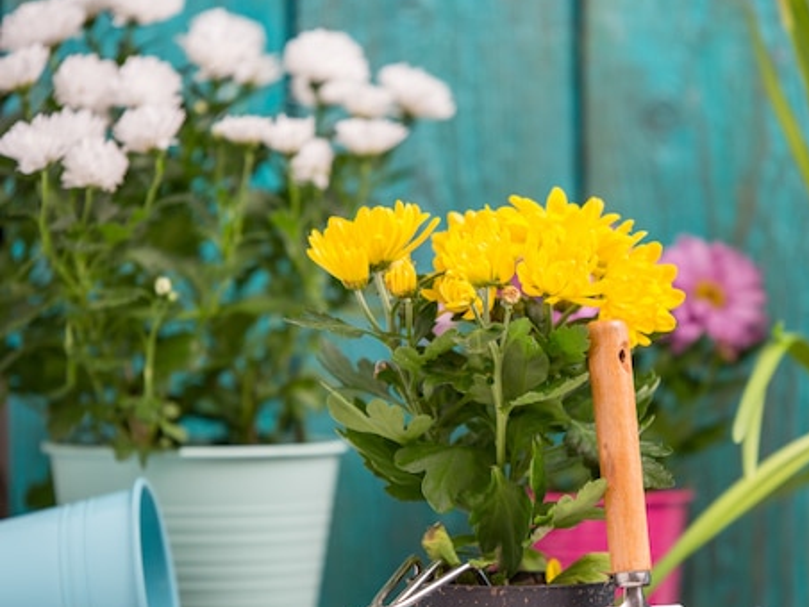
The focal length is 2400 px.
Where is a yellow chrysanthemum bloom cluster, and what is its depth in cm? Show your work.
Location: (511, 261)
Opposite edges: (311, 240), (672, 275)
Span in pixels = sqrt((672 - 311)**2 + (275 - 240)**2) = 363 px
Real span ~ 19.6 cm
Depth = focal length * real span / span in pixels = 2400 * 19.6 / 363 = 129.6 cm
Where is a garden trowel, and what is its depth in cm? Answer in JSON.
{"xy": [633, 561], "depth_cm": 127.1}
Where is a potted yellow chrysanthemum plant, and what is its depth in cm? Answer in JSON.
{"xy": [492, 436], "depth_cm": 134.9}
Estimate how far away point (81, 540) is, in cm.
140.9
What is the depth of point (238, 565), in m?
1.58
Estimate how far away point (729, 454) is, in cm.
181.1
